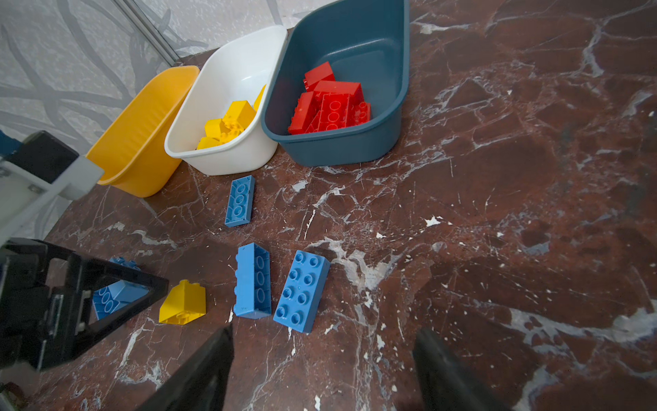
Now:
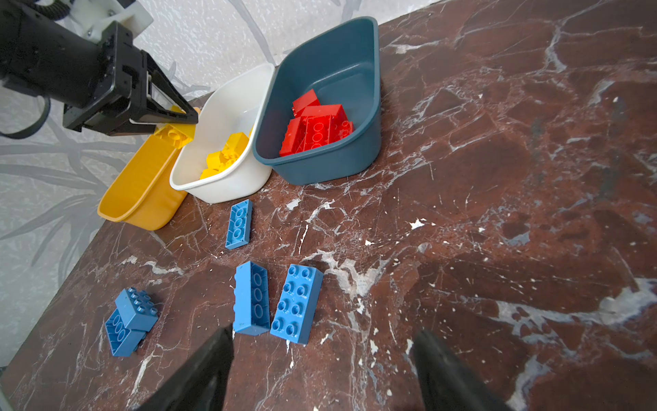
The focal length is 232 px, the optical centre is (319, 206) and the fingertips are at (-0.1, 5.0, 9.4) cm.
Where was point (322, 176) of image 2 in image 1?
[334, 159]
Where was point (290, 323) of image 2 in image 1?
[295, 312]
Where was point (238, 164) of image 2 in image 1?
[243, 137]
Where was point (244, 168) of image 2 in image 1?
[249, 141]
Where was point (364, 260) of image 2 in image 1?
[374, 253]
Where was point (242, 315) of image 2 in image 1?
[244, 299]
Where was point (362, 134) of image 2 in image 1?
[385, 121]
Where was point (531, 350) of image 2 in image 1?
[541, 359]
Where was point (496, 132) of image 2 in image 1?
[523, 134]
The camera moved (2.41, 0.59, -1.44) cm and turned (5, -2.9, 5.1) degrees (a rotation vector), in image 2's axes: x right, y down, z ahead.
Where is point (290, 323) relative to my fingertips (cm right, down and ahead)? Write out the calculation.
In image 1: (295, 312)
Lens distortion: small
Corrected for the turn = (295, 312) rotated by (-5, 2.9, -5.1) degrees = (317, 338)
Disparity in x = 317 - 290 = 27 px
Pixels from centre = 317 - 319 = -2 px
Depth = (focal length * move right - pixels from centre * move ahead) / disparity = (232 * 2.41 - (-2) * (-1.44)) / 27 = (559.12 - 2.88) / 27 = 556.24 / 27 = 20.6 cm
Right of the camera: about -2.6 cm
Down from the camera: about 9.7 cm
Offset = (right, down, depth) - fingertips = (-2.6, 9.7, 20.6) - (-0.1, 5.0, 9.4) = (-2.5, 4.7, 11.2) cm
Would the fingertips close on that exact spot? no
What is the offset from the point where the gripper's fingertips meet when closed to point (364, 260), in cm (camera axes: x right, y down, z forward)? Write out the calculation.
In image 1: (374, 253)
Lens distortion: small
Corrected for the turn = (374, 253) rotated by (-5, 2.9, -5.1) degrees = (393, 269)
Disparity in x = 393 - 364 = 29 px
Pixels from centre = 393 - 319 = 74 px
Depth = (focal length * move right - pixels from centre * move ahead) / disparity = (232 * 2.41 - 74 * (-1.44)) / 29 = (559.12 - (-106.56)) / 29 = 665.68 / 29 = 23.0 cm
Right of the camera: about 4.4 cm
Down from the camera: about 5.0 cm
Offset = (right, down, depth) - fingertips = (4.4, 5.0, 23.0) - (-0.1, 5.0, 9.4) = (4.5, 0.0, 13.6) cm
Would the fingertips close on that exact spot? no
